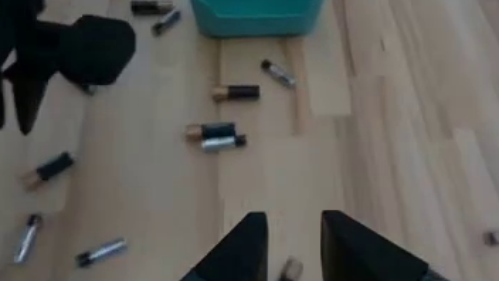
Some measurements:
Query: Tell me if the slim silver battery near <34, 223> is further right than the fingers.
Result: no
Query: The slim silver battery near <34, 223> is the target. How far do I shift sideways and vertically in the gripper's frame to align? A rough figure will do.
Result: It's 8 inches left and 6 inches down.
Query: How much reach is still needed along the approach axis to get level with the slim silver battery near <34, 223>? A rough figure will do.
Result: 10 inches more.
